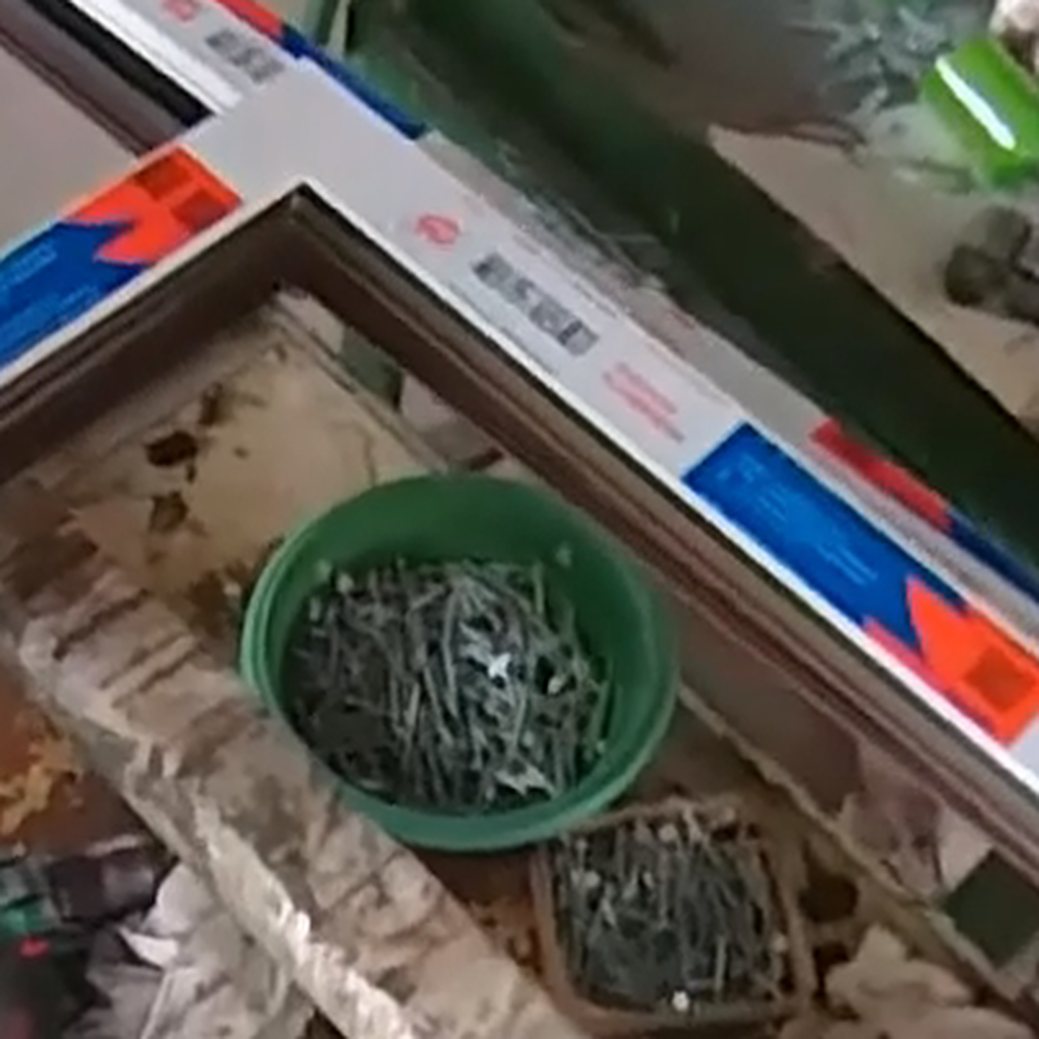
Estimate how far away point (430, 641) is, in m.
0.906
